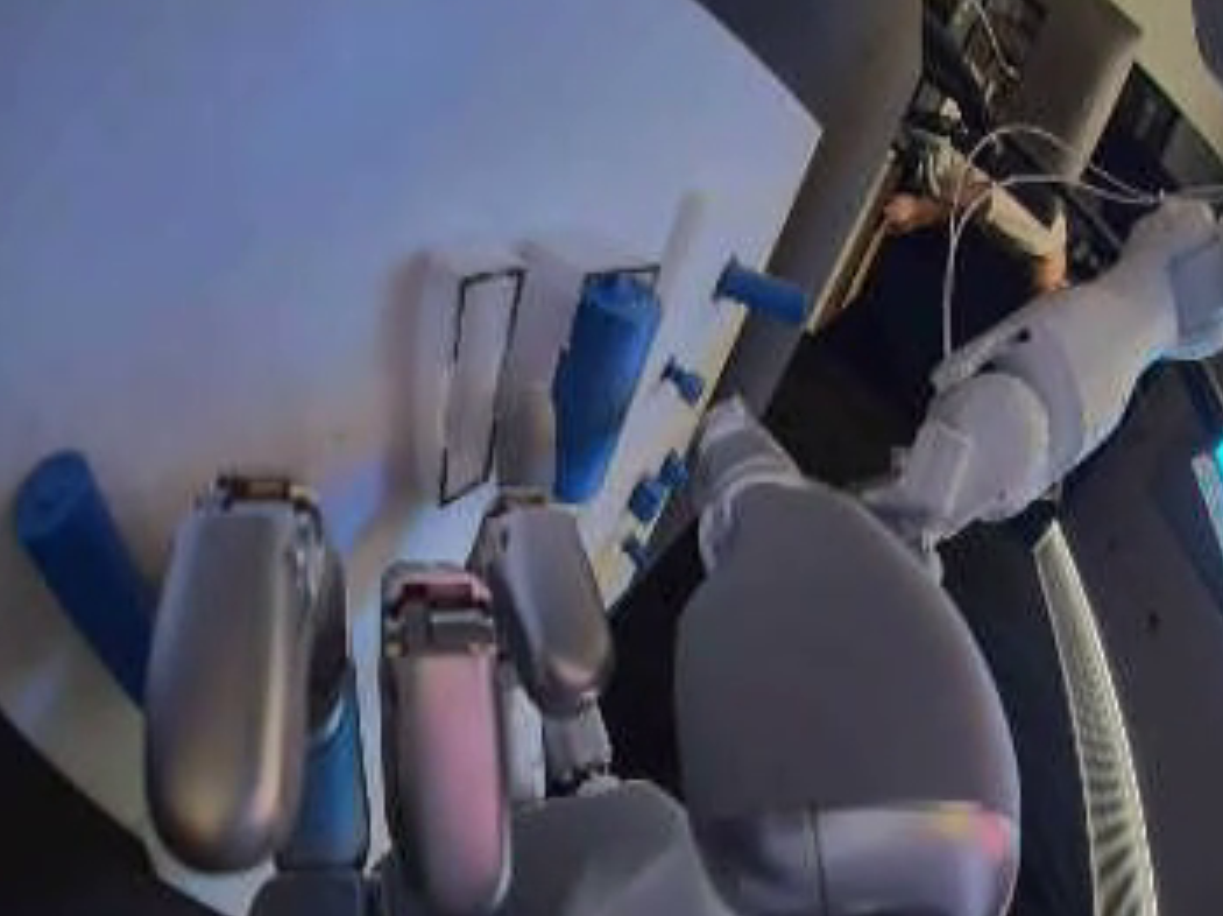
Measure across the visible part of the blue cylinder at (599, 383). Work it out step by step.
Real span ~ 2.2 cm
Edges: (555, 370), (632, 393)
Span in pixels = sqrt((632 - 555)**2 + (393 - 370)**2) = 80 px
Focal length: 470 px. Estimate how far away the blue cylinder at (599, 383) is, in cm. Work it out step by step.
Depth = focal length * real span / span in pixels = 470 * 2.2 / 80 = 12.9 cm
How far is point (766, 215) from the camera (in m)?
0.237
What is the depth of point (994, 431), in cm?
25.5
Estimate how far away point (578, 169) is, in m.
0.109
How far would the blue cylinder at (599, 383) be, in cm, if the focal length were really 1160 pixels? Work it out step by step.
Depth = focal length * real span / span in pixels = 1160 * 2.2 / 80 = 31.9 cm
